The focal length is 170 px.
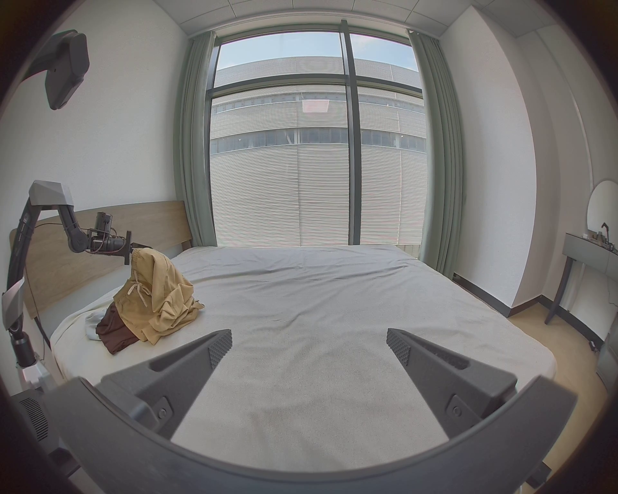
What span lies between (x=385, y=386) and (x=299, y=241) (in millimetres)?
1433

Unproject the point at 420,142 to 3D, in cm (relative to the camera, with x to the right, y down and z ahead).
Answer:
(110.6, -103.8, 129.2)

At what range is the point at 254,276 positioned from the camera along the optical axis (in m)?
0.875

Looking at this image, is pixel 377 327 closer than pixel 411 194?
Yes

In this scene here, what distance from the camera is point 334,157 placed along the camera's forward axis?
1448 millimetres

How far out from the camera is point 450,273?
4.592 ft

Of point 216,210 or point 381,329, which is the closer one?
point 381,329

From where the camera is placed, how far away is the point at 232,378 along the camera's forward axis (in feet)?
1.046

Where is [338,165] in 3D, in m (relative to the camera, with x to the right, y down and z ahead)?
(0.285, -0.774, 1.468)

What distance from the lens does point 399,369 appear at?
317mm

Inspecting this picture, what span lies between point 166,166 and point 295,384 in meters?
1.884

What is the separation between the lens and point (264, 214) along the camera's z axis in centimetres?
157.2

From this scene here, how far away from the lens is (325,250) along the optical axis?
135.0 cm

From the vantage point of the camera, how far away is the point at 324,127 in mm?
1375

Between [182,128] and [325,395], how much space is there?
2.096 metres

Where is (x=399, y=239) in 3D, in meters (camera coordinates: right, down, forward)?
(0.903, -0.080, 1.531)

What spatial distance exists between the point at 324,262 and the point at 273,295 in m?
0.463

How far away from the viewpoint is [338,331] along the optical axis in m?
0.481

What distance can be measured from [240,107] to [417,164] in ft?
6.072

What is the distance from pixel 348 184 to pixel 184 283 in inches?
58.51

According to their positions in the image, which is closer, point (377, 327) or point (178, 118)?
point (377, 327)
